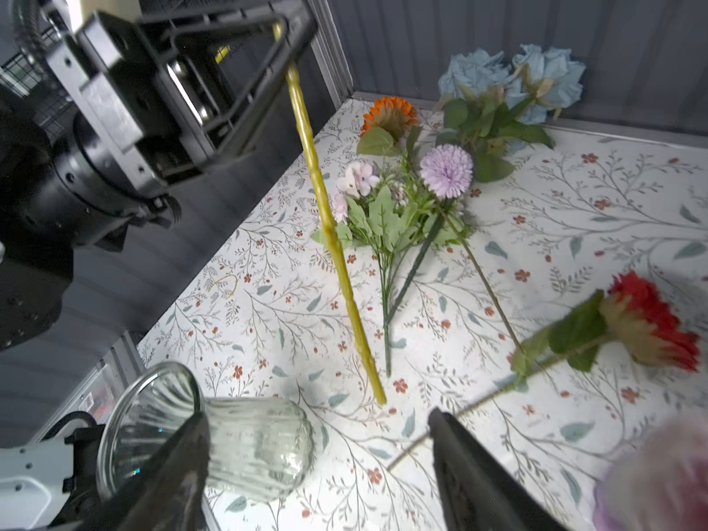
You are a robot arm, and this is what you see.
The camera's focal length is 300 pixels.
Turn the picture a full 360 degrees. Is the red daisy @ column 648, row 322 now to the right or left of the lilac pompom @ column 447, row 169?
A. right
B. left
A.
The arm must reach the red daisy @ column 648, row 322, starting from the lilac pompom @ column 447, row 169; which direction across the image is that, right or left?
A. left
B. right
B.
